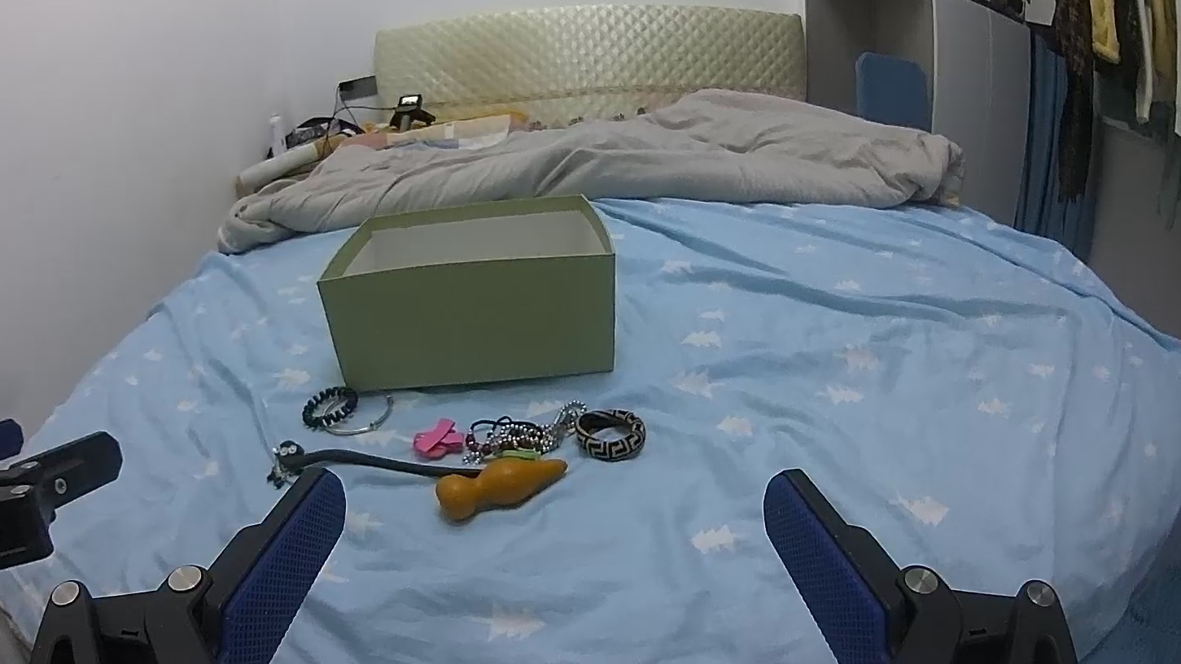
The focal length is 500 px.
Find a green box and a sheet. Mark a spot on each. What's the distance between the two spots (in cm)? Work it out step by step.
Green box: at (480, 293), depth ≈ 38.1 cm
Sheet: at (602, 660), depth ≈ 19.8 cm
Gap in the image plane ≈ 19.9 cm
Depth gap = 38.1 - 19.8 = 18.3 cm
Straight-line distance = √(gap in the image plane² + depth gap²) = √(19.9² + 18.3²) = 27.0 cm
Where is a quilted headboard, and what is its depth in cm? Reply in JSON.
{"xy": [575, 61], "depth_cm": 170.5}
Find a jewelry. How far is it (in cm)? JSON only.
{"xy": [593, 421], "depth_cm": 35.7}
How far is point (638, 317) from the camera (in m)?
0.498
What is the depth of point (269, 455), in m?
0.343
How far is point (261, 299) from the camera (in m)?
0.599
